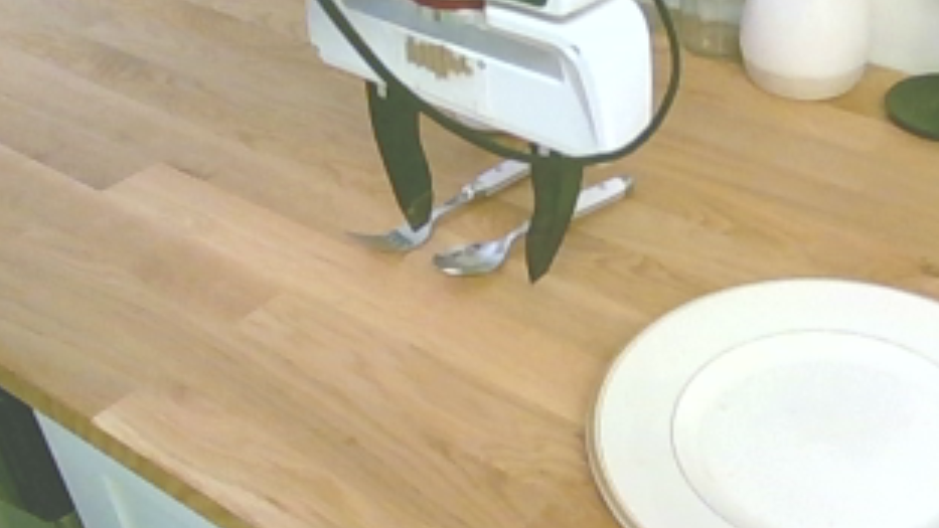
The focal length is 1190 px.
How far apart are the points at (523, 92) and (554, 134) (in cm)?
2.5
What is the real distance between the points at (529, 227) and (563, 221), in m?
0.02
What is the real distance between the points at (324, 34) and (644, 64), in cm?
18.6
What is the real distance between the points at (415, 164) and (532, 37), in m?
0.14
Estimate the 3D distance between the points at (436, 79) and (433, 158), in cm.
8.1
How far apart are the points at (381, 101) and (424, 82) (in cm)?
4.7
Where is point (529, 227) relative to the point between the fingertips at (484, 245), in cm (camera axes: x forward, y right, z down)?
-4.7, 3.0, -0.7
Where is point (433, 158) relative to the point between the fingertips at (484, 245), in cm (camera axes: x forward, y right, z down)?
-0.4, -2.9, -5.0
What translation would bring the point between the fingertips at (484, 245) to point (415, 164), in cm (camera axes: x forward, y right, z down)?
-1.6, -3.7, -4.5
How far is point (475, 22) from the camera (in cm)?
57.1
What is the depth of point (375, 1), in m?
0.60
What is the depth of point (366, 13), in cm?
60.6
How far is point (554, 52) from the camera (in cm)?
55.4
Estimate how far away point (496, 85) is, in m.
0.58
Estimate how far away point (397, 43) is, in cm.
60.5
